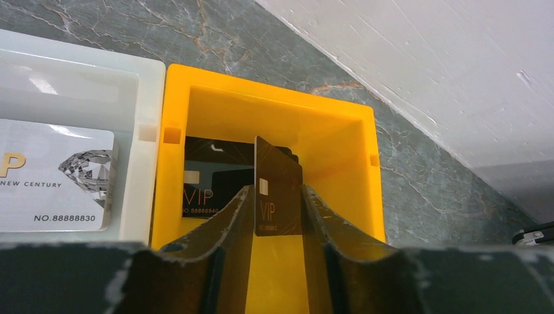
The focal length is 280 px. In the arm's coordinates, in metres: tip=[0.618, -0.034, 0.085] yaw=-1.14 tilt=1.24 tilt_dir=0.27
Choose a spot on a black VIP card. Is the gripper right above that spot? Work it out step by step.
Black VIP card: pixel (279, 197)
Where the gripper would land: (270, 196)
Offset right in the picture ≈ 0.008 m
Offset up in the picture ≈ 0.002 m
Picture right, in the arm's axes = (cos(yaw), sin(yaw)) = (cos(-1.14), sin(-1.14)) = (0.418, -0.909)
Picture up, in the arm's axes = (-sin(yaw), cos(yaw)) = (0.909, 0.418)
Move = offset right * picture right + offset up * picture up = 0.008 * (0.418, -0.909) + 0.002 * (0.909, 0.418) = (0.005, -0.006) m
Target = tip + move = (0.618, -0.034) + (0.005, -0.006) = (0.623, -0.040) m
Length of the move = sqrt(0.005^2 + (-0.006)^2) = 0.008 m
Lined up (within 0.02 m)? 0.008 < 0.02, so yes
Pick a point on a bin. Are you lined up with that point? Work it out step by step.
Bin: pixel (340, 170)
Where the gripper would land: (270, 196)
Offset right in the picture ≈ 0.048 m
Offset up in the picture ≈ 0.020 m
Picture right, in the arm's axes = (cos(yaw), sin(yaw)) = (cos(-1.14), sin(-1.14)) = (0.418, -0.909)
Picture up, in the arm's axes = (-sin(yaw), cos(yaw)) = (0.909, 0.418)
Move = offset right * picture right + offset up * picture up = 0.048 * (0.418, -0.909) + 0.020 * (0.909, 0.418) = (0.038, -0.035) m
Target = tip + move = (0.618, -0.034) + (0.038, -0.035) = (0.656, -0.069) m
Length of the move = sqrt(0.038^2 + (-0.035)^2) = 0.052 m
Lined up (within 0.02 m)? 0.052 >= 0.02, so no
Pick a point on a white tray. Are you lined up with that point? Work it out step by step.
White tray: pixel (78, 86)
Where the gripper would land: (270, 196)
Offset right in the picture ≈ -0.097 m
Offset up in the picture ≈ 0.041 m
Picture right, in the arm's axes = (cos(yaw), sin(yaw)) = (cos(-1.14), sin(-1.14)) = (0.418, -0.909)
Picture up, in the arm's axes = (-sin(yaw), cos(yaw)) = (0.909, 0.418)
Move = offset right * picture right + offset up * picture up = -0.097 * (0.418, -0.909) + 0.041 * (0.909, 0.418) = (-0.003, 0.105) m
Target = tip + move = (0.618, -0.034) + (-0.003, 0.105) = (0.615, 0.071) m
Length of the move = sqrt((-0.003)^2 + 0.105^2) = 0.105 m
Lined up (within 0.02 m)? 0.105 >= 0.02, so no
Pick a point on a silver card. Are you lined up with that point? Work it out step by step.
Silver card: pixel (55, 177)
Where the gripper would land: (270, 196)
Offset right in the picture ≈ -0.105 m
Offset up in the picture ≈ 0.005 m
Picture right, in the arm's axes = (cos(yaw), sin(yaw)) = (cos(-1.14), sin(-1.14)) = (0.418, -0.909)
Picture up, in the arm's axes = (-sin(yaw), cos(yaw)) = (0.909, 0.418)
Move = offset right * picture right + offset up * picture up = -0.105 * (0.418, -0.909) + 0.005 * (0.909, 0.418) = (-0.039, 0.098) m
Target = tip + move = (0.618, -0.034) + (-0.039, 0.098) = (0.579, 0.064) m
Length of the move = sqrt((-0.039)^2 + 0.098^2) = 0.105 m
Lined up (within 0.02 m)? 0.105 >= 0.02, so no
